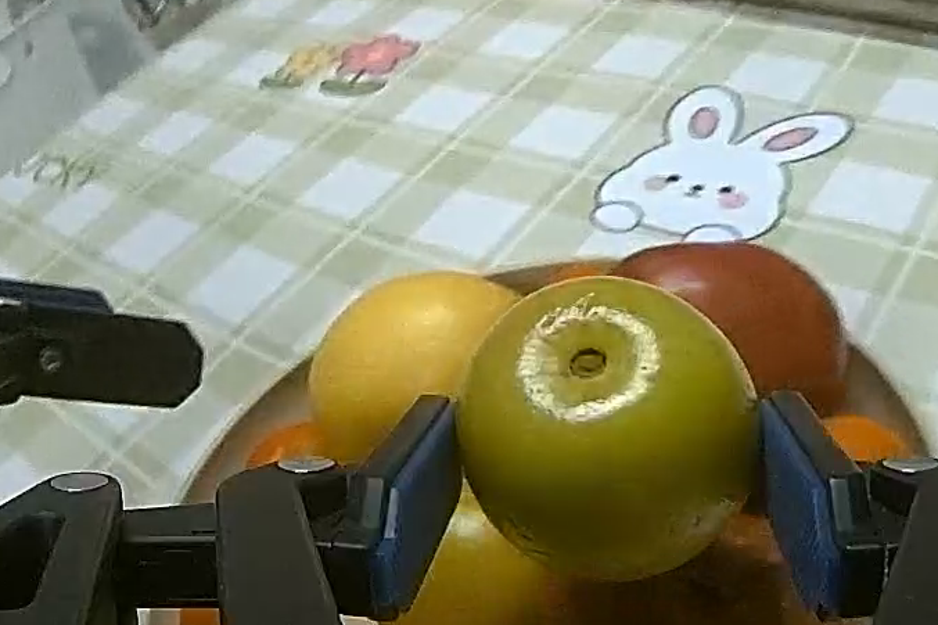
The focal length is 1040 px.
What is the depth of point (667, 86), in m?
0.441
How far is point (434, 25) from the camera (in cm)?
53.1
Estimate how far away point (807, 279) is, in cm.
25.4
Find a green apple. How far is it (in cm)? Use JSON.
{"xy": [608, 427], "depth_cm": 12.5}
